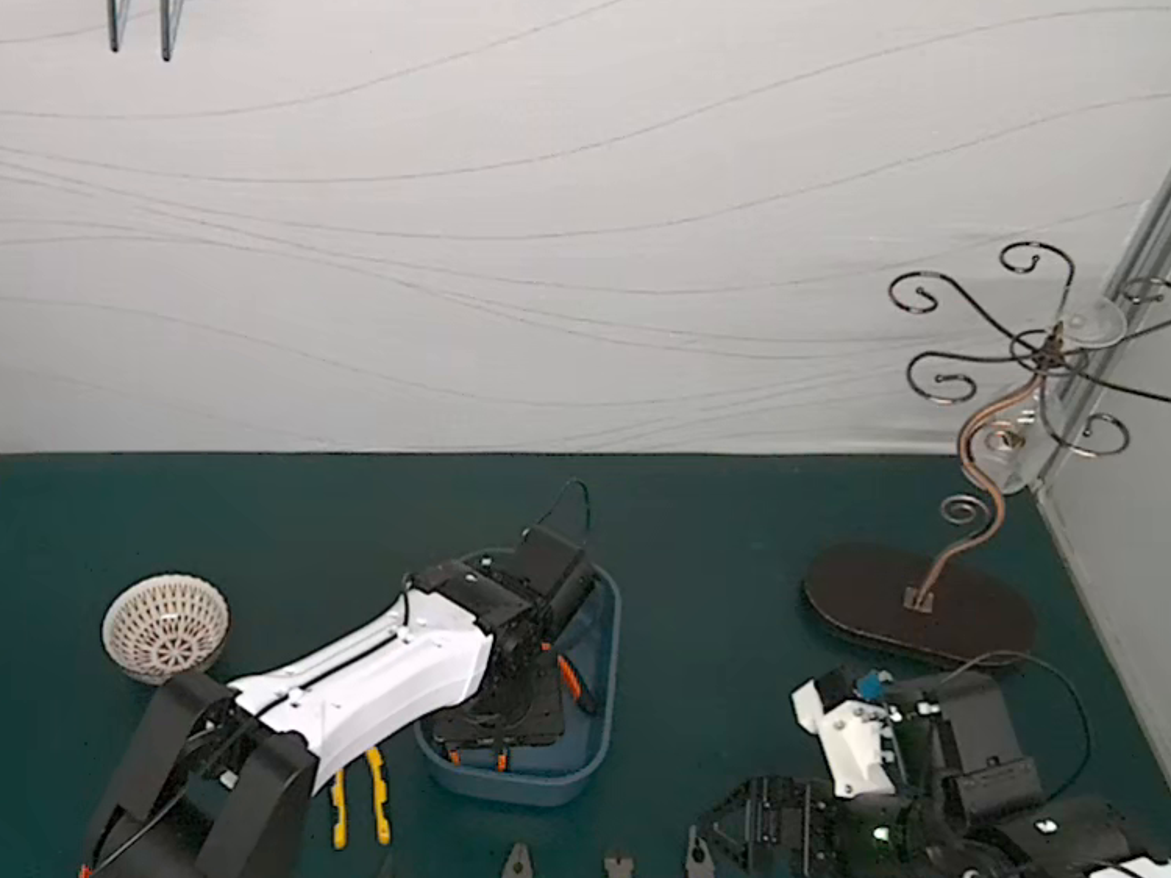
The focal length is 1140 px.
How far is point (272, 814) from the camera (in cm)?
54.0
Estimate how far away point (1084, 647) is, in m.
1.101
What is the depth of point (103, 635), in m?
1.029
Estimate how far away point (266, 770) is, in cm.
54.7
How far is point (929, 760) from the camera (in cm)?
66.8
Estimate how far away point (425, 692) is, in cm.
67.3
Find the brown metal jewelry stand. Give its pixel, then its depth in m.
(870, 594), 1.110 m
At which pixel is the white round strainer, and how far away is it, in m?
(167, 628), 1.082 m
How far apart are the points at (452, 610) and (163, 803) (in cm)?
22.2
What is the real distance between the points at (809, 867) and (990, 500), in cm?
43.5
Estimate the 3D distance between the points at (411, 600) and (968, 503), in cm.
57.6
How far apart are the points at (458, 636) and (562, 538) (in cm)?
15.7
